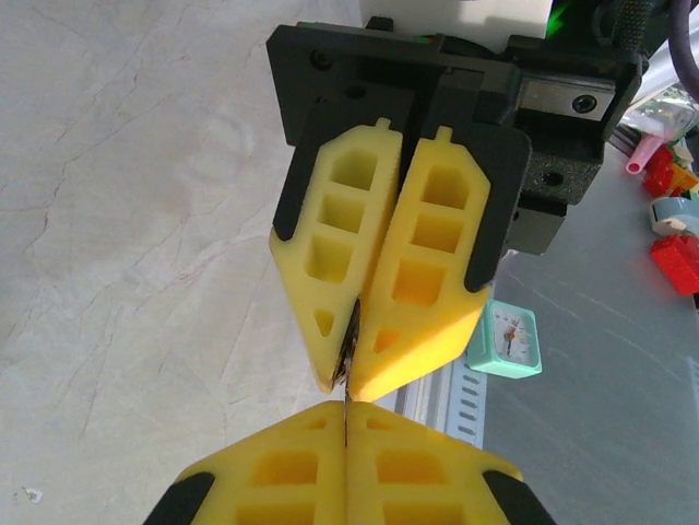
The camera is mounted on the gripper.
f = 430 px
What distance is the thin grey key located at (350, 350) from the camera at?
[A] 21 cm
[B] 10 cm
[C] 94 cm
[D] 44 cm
B
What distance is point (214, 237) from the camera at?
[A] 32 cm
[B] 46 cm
A
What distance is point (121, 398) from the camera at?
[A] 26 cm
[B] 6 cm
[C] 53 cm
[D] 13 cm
A
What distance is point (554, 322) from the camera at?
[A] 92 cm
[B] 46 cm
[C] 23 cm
B
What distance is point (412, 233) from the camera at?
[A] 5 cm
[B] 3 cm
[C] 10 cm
C
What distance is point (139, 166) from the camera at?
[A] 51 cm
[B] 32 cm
B
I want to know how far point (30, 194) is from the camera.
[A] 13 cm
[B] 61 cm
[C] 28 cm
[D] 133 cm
C
